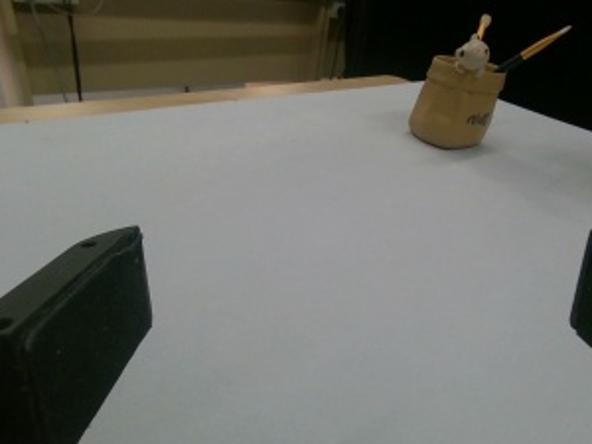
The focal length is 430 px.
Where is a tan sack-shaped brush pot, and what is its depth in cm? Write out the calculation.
Pixel: (450, 117)
Edges: (440, 147), (466, 72)
Size in the image = √((466 − 440)² + (147 − 72)²) = 79 px
True size ≈ 7.2 cm
Depth = focal length × true size / size in the image = 430 × 7.2 / 79 = 39.2 cm
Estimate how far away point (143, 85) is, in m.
1.56
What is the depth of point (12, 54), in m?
1.30
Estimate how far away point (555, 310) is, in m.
0.24
